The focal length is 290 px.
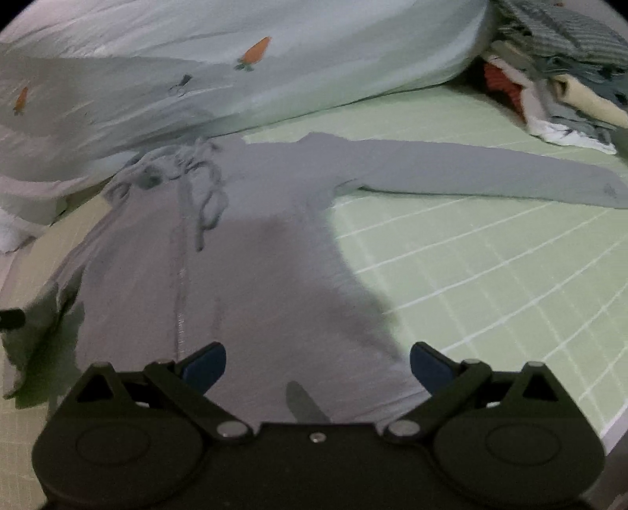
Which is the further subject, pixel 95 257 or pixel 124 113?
pixel 124 113

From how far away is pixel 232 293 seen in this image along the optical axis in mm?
251

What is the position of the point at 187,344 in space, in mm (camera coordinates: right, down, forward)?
(-107, 75, 223)

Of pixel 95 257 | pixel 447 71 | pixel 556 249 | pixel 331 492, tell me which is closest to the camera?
pixel 331 492

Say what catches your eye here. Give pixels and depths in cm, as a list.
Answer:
- carrot-print quilt (236,50): 36.8 cm
- pale green gridded mat (491,275): 22.1 cm

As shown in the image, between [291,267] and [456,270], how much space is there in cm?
14.5

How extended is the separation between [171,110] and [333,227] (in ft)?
1.222

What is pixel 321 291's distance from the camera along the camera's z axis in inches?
9.46

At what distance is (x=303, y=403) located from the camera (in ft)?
0.594

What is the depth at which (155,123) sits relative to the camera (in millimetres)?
431

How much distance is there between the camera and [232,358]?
0.690ft

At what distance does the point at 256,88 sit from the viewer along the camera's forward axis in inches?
17.23

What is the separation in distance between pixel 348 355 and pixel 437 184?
224mm

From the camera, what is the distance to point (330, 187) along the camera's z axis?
1.096 ft

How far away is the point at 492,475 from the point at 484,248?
0.248m

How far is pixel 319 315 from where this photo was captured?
22.5cm

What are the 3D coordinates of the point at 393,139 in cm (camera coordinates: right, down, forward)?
(11.7, -17.3, 40.1)

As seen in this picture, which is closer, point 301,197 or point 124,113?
point 301,197
